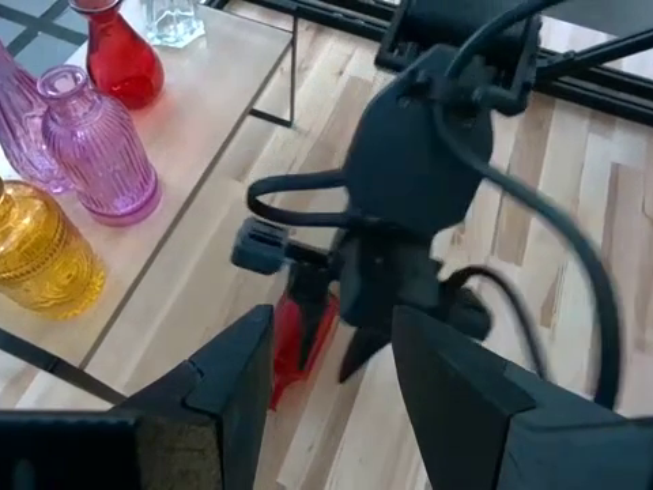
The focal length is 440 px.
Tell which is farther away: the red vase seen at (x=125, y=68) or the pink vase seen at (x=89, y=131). the red vase
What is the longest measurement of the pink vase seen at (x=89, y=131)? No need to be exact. 0.13 m
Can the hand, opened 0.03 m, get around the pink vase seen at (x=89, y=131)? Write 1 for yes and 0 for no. 0
